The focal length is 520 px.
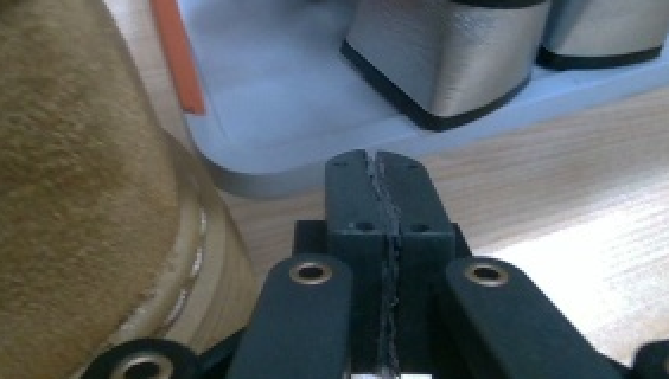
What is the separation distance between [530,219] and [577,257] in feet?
0.06

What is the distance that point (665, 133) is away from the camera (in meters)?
0.19

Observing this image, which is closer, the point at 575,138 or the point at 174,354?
the point at 174,354

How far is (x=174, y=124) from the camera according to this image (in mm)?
175

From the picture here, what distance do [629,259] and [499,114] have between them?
0.06 metres

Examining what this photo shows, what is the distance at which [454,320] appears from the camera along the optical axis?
0.238 feet

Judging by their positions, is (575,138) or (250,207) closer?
(250,207)

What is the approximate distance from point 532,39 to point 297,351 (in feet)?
0.43

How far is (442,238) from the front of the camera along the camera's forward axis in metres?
0.09

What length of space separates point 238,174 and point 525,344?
0.11m

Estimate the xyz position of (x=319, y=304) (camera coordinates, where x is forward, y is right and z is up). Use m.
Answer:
(0.070, -0.002, -0.016)

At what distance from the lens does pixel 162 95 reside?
0.18m

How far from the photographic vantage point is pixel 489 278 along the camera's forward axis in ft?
0.25

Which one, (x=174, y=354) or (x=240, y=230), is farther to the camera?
(x=240, y=230)

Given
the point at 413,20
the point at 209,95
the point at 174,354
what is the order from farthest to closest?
the point at 209,95 → the point at 413,20 → the point at 174,354

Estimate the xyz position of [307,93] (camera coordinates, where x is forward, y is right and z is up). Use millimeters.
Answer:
(177, -9, 33)

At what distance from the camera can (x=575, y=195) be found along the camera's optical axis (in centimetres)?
17.0

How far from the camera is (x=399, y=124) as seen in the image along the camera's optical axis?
0.17 metres

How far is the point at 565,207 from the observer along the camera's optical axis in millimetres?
167

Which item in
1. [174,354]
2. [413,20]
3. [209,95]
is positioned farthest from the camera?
[209,95]

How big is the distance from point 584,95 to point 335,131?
0.10 m

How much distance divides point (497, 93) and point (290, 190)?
72 mm

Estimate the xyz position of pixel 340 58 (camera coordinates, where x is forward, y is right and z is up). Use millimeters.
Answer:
(188, 2, 48)
